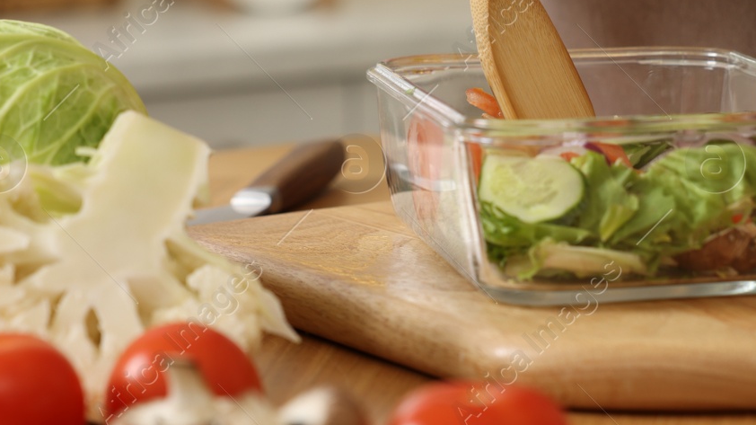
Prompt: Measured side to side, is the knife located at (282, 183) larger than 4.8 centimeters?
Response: no

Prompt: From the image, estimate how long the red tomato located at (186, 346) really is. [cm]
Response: 5.1

